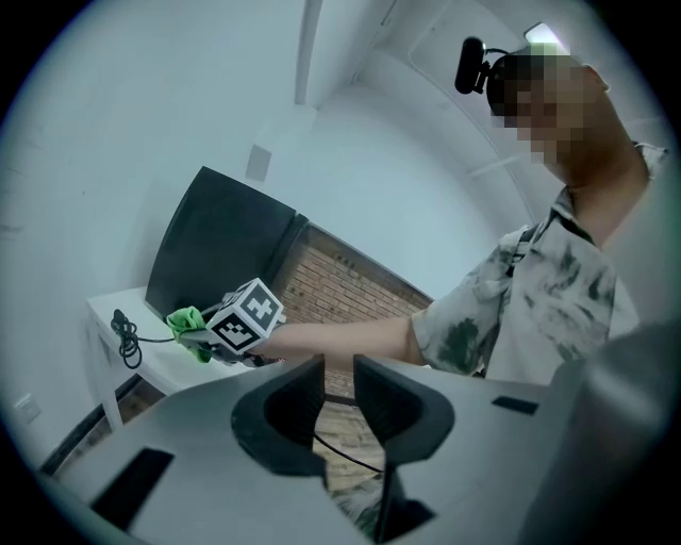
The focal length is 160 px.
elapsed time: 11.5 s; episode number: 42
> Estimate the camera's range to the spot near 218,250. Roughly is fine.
Approximately 36 centimetres
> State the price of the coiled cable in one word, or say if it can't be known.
Unknown
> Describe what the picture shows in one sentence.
A person in a patterned short-sleeved shirt with a camera on their head reaches toward a white table, where a device with a black-and-white marker cube is next to a green cloth and a large black object.
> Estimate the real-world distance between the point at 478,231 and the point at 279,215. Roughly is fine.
Approximately 235 centimetres
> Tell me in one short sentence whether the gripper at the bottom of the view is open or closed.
The gripper is open.
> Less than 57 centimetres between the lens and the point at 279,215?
Yes
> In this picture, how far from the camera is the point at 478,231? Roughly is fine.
Approximately 168 centimetres
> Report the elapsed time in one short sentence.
The elapsed time is 11.5 s.
